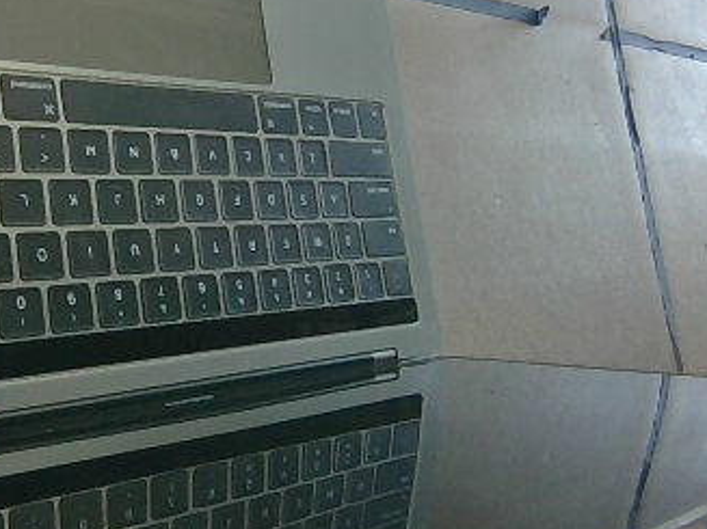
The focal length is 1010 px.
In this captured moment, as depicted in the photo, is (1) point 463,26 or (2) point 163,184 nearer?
(2) point 163,184

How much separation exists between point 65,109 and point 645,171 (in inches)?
17.30

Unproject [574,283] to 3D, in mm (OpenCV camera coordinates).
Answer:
(127, 11, 597)

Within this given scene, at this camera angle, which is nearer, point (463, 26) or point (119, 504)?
point (119, 504)

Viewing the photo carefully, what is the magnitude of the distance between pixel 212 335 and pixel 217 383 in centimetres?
1.8

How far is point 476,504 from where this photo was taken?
226 mm

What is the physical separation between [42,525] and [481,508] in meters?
0.12

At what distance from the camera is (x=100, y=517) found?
0.27m

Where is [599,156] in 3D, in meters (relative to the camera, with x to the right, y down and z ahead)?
(0.155, -0.069, 0.644)

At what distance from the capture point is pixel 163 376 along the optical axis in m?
0.37

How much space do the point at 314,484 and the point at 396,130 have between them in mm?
258

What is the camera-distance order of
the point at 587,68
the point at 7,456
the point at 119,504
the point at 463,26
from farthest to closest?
the point at 587,68
the point at 463,26
the point at 7,456
the point at 119,504

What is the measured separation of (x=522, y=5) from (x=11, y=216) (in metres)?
0.37

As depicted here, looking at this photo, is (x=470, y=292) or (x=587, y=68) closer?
(x=470, y=292)

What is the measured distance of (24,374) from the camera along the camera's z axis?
335 mm

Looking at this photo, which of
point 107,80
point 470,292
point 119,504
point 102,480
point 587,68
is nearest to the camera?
point 119,504

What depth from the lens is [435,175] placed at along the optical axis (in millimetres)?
522

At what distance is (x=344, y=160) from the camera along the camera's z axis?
1.516ft

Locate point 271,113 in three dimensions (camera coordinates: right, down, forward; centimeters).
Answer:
(-3.6, -6.6, 43.4)

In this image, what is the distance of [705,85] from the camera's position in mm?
773

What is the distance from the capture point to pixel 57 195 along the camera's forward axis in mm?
353

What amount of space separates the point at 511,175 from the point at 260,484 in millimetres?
329

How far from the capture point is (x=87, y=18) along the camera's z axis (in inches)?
14.69
